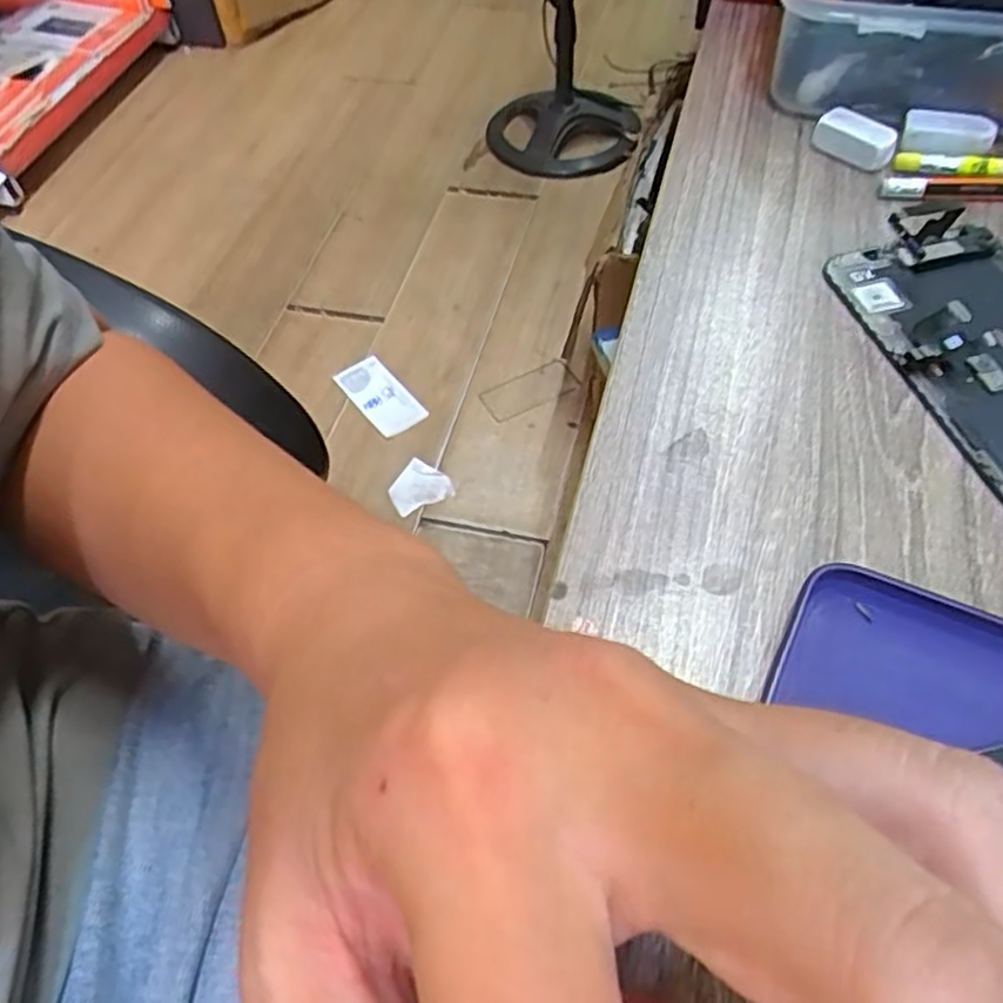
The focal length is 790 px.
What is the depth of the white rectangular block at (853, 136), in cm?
31.5
